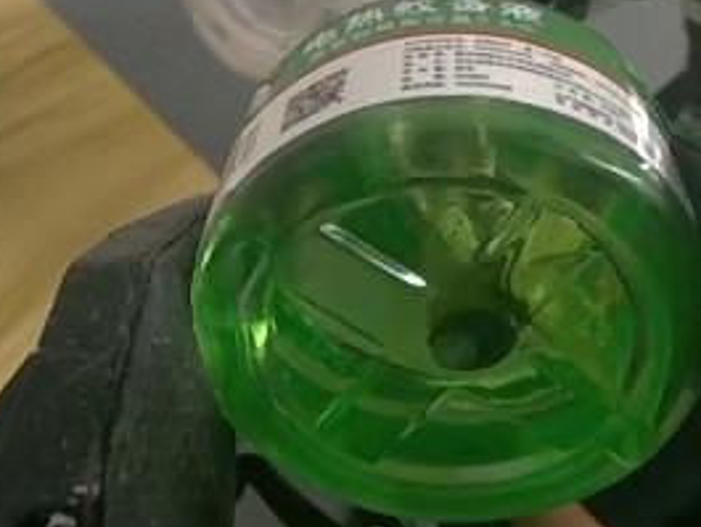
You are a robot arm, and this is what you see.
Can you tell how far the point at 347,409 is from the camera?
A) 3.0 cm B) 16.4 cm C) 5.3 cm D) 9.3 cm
D

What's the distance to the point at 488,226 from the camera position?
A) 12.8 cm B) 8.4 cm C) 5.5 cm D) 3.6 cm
B

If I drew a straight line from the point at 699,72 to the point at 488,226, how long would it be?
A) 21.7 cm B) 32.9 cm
B

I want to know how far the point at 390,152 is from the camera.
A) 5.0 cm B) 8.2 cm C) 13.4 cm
B

